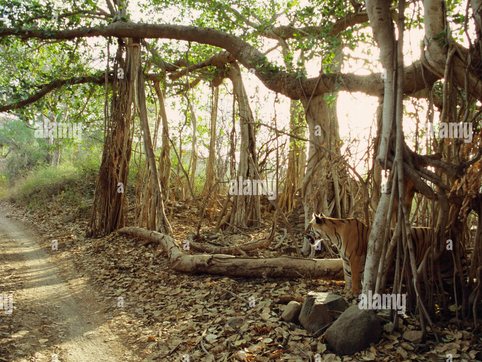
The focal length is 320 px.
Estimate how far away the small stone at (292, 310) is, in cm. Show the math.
Opposite edges: (293, 300), (287, 322)
Actual size ~ 25.9 cm
Size in pixels = sqrt((293 - 287)**2 + (322 - 300)**2) = 23 px
Depth = focal length * actual size / size in pixels = 320 * 25.9 / 23 = 360.3 cm
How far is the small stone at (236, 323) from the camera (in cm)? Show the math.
Opposite edges: (227, 322), (244, 322)
Actual size ~ 19.9 cm
Size in pixels = 244 - 227 = 17 px
Depth = focal length * actual size / size in pixels = 320 * 19.9 / 17 = 374.6 cm
